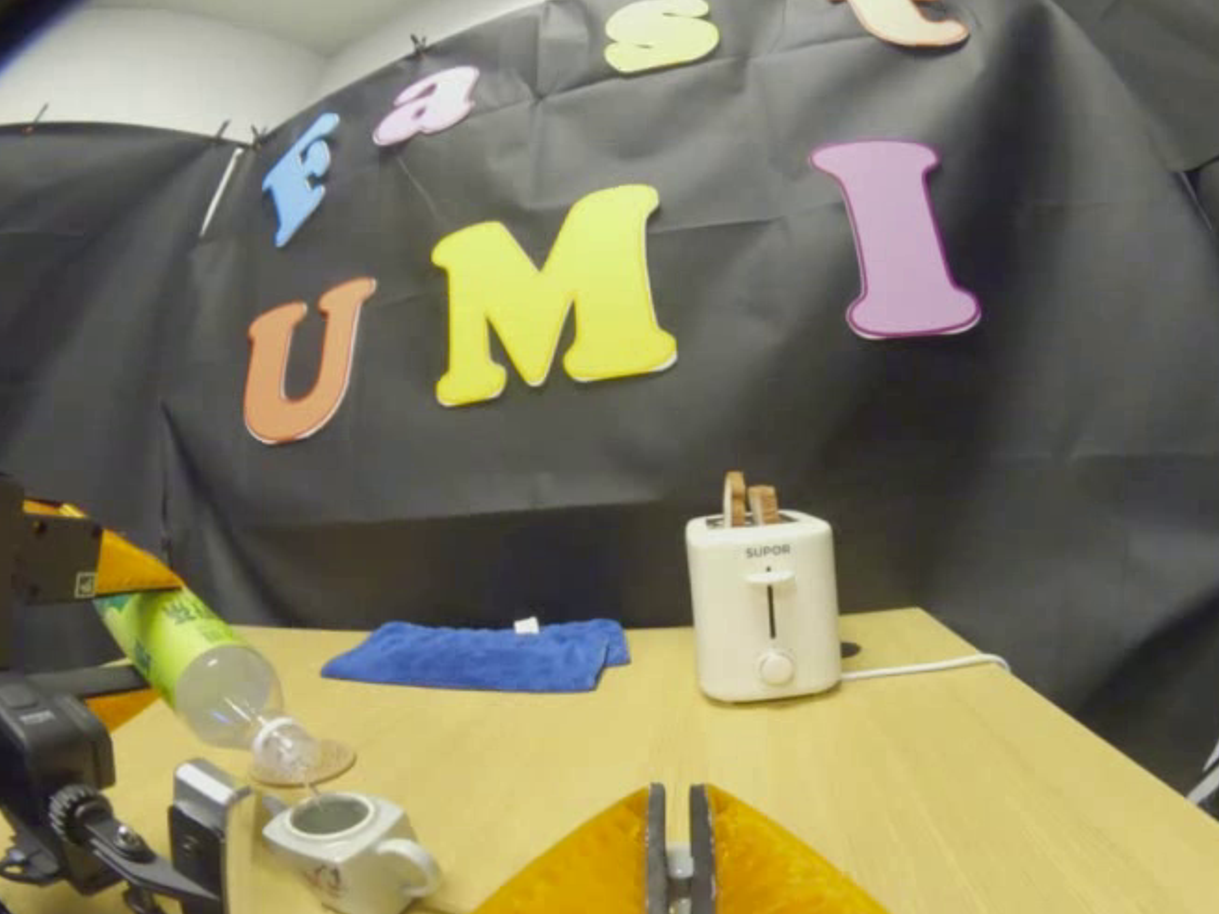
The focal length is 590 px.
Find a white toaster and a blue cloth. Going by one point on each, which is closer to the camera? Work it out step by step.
White toaster: at (764, 604), depth ≈ 46.6 cm
Blue cloth: at (480, 654), depth ≈ 62.2 cm
Compare the depths: 46.6 < 62.2
Closer to the camera: white toaster
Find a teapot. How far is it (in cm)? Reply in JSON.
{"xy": [348, 840], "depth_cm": 18.4}
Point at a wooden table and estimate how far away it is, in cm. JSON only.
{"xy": [1069, 849], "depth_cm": 19.8}
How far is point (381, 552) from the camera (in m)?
0.80
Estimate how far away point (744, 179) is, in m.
0.65
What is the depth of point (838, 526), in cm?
68.5
